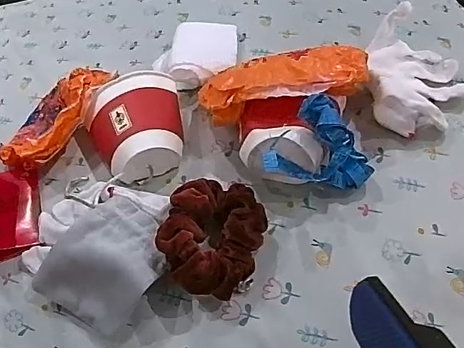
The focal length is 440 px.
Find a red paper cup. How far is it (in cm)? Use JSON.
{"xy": [139, 128], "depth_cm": 33.6}
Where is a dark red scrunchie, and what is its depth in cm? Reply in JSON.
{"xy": [210, 238], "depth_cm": 28.9}
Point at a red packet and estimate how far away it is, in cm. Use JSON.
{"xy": [7, 218], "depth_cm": 34.3}
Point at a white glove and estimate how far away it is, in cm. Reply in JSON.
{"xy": [409, 91], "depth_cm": 30.3}
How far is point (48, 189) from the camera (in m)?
0.368
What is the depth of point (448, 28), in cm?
38.4
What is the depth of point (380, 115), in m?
0.315
